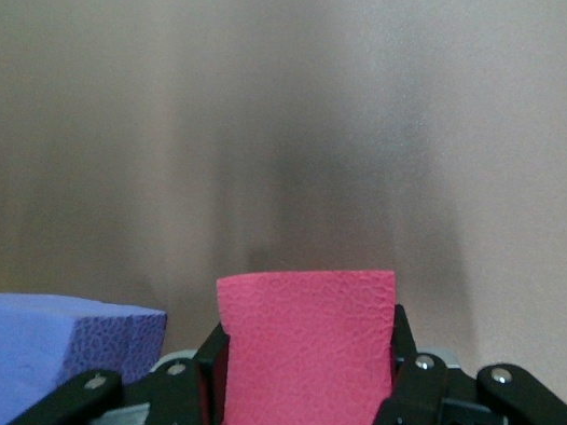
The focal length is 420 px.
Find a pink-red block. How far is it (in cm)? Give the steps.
Position in the image: (306, 313)
Opposite edges: (230, 350), (389, 350)
Size in the image = 389 − 230 = 159 px
Actual size ≈ 5.0 cm
Distance from the camera = focal length × actual size ÷ size in the image = 420 × 5.0 ÷ 159 = 13.2 cm
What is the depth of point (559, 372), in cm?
16.8
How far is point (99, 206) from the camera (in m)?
0.212
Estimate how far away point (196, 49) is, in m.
0.234
